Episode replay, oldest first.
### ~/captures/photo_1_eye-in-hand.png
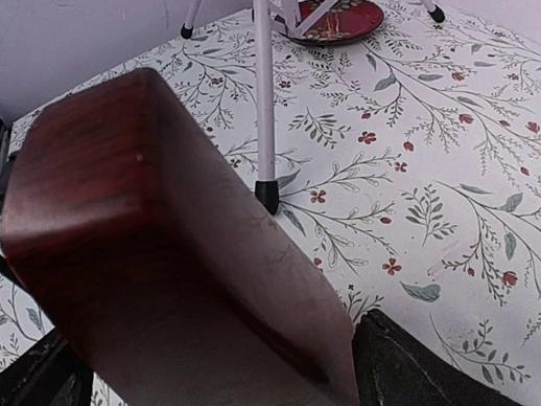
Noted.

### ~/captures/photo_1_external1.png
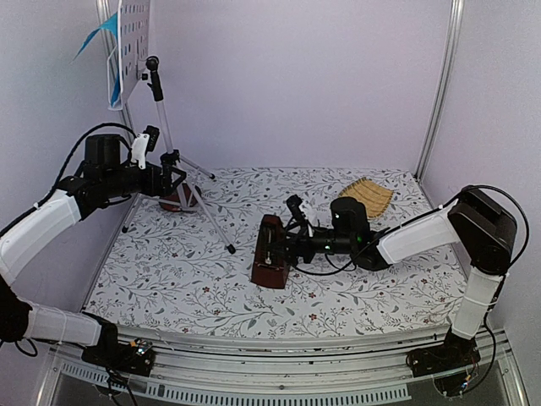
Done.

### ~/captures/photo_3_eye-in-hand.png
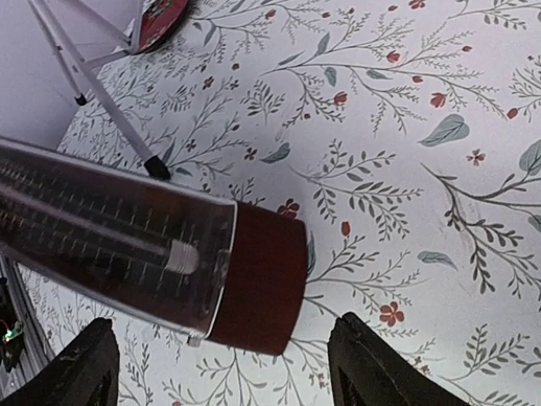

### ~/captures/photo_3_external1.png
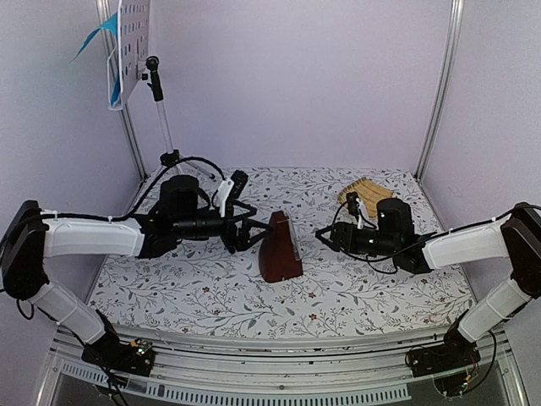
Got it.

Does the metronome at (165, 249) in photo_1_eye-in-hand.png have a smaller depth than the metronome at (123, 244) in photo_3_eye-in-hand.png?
Yes.

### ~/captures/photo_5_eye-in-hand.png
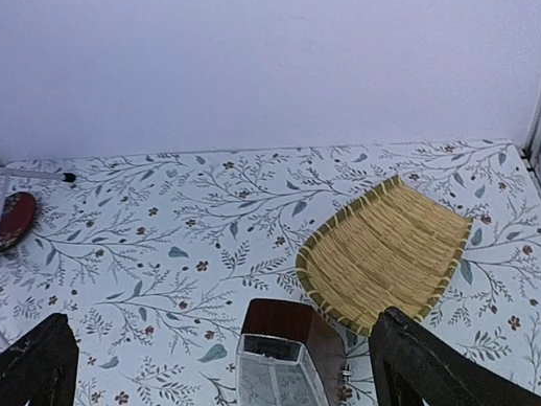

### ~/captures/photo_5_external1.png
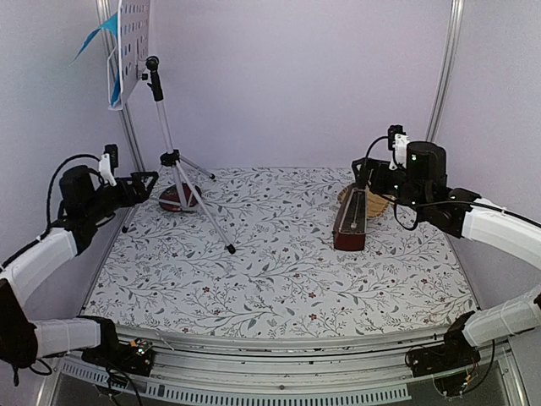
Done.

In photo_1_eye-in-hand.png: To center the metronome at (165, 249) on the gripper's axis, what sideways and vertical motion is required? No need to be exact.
Left 1 cm, then up 6 cm.

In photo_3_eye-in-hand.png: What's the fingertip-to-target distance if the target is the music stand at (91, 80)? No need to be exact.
About 32 cm.

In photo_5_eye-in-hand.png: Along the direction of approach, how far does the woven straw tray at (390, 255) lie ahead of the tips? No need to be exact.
About 23 cm.

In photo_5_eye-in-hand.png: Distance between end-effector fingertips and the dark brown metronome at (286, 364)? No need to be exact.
About 10 cm.

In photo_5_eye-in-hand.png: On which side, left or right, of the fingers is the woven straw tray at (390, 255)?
Right.

